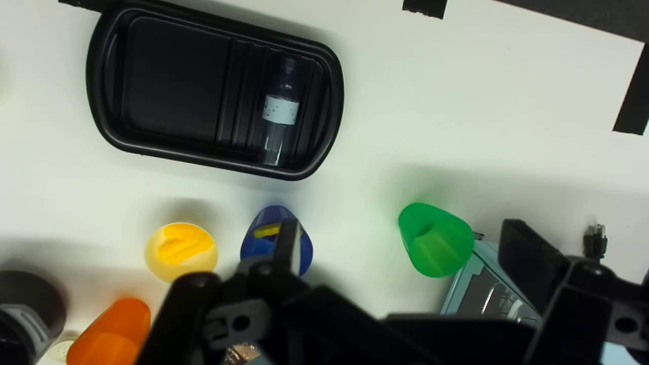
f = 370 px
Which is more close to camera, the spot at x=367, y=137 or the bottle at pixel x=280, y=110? The bottle at pixel x=280, y=110
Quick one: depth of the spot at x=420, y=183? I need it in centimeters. 47.9 cm
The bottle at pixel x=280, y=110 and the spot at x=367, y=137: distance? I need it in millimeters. 117 mm
